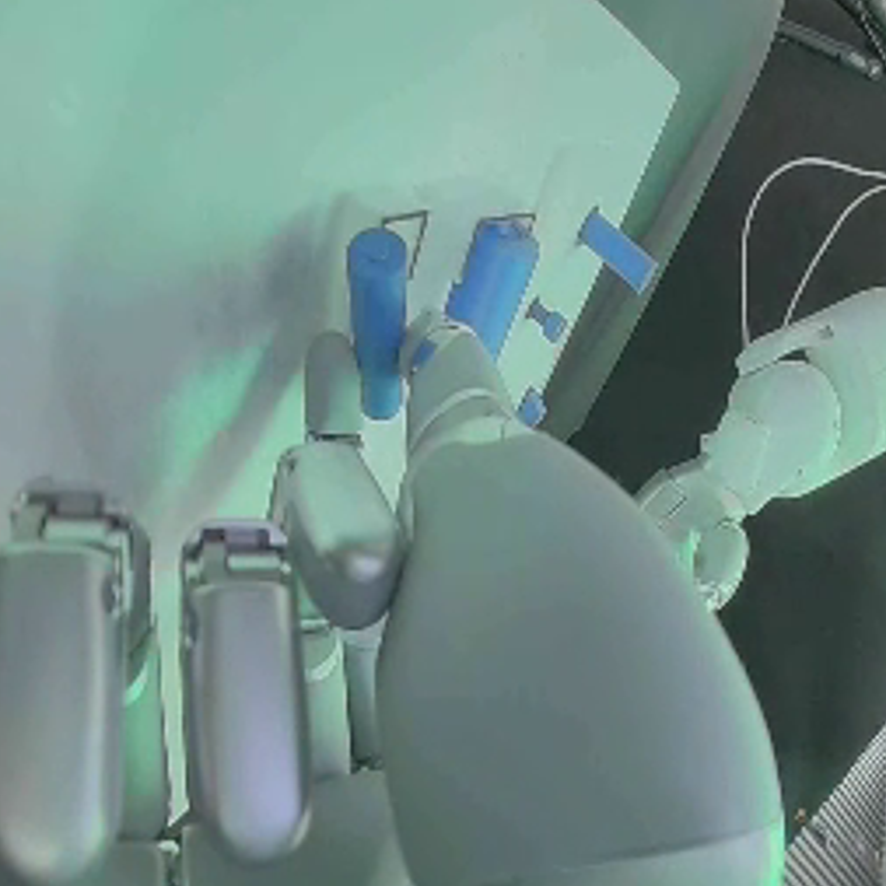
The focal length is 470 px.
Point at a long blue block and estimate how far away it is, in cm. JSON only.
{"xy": [485, 278], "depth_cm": 14.1}
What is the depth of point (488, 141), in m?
0.140
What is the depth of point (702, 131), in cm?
36.7
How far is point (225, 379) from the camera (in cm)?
11.4
